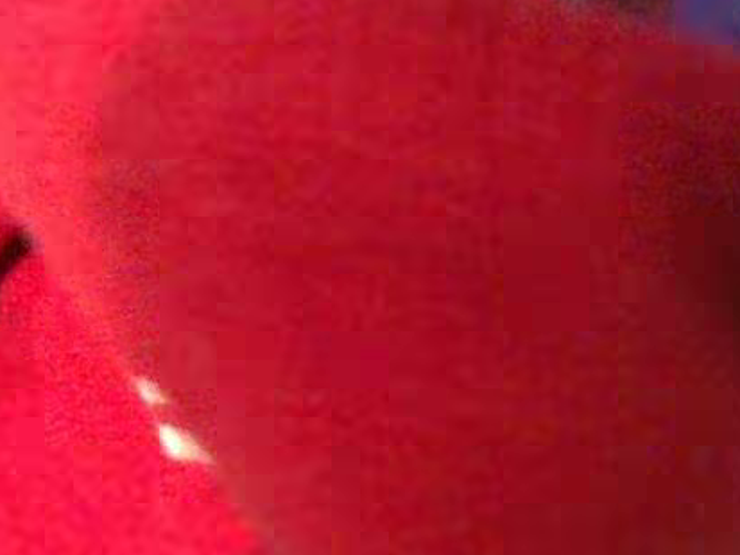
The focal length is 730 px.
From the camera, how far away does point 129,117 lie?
0.174 ft

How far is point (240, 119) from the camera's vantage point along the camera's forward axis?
50 millimetres

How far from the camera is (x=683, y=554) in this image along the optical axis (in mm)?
51

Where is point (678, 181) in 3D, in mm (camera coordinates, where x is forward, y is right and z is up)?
(49, 21, 6)

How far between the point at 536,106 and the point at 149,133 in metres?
0.027

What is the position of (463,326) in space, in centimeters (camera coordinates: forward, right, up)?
(4.8, 0.6, -0.3)

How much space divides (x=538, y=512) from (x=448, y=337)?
14 millimetres

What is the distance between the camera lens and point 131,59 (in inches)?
2.08

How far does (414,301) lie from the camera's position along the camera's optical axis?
4.8 centimetres

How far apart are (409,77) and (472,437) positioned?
0.080 feet

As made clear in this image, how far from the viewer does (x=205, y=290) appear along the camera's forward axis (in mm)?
54

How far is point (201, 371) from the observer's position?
0.184 feet

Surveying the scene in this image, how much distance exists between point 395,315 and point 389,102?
0.014 meters

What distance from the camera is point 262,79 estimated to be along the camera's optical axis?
0.050 metres

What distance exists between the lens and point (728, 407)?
0.050m

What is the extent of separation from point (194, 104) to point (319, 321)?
0.057 feet

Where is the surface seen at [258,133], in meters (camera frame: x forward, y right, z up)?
(0.050, -0.008, 0.010)
